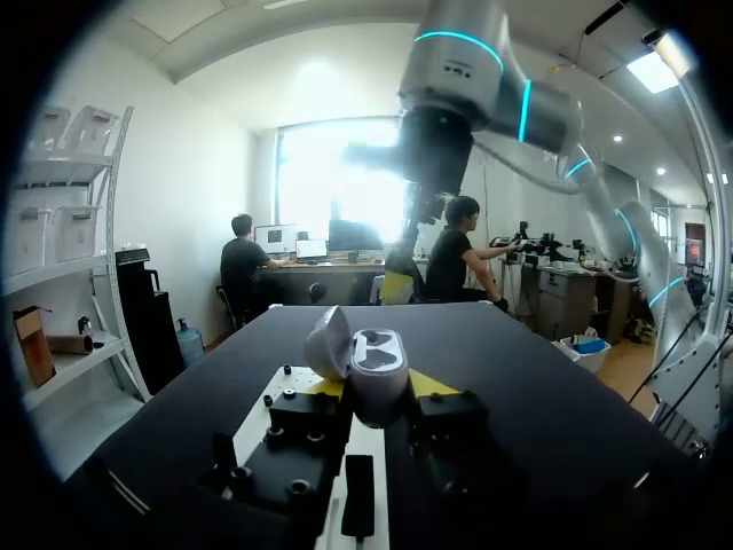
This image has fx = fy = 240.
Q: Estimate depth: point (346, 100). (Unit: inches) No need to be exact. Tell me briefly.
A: Seen from the camera, point (346, 100) lies at a depth of 85 inches.
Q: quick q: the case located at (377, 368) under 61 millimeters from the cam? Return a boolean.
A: False
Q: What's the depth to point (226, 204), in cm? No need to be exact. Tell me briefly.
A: From the viewpoint of this photo, point (226, 204) is 223 centimeters away.
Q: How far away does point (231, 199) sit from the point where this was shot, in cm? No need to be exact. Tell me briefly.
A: Looking through the camera, point (231, 199) is about 233 centimeters away.
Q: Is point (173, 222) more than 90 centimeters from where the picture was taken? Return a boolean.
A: True
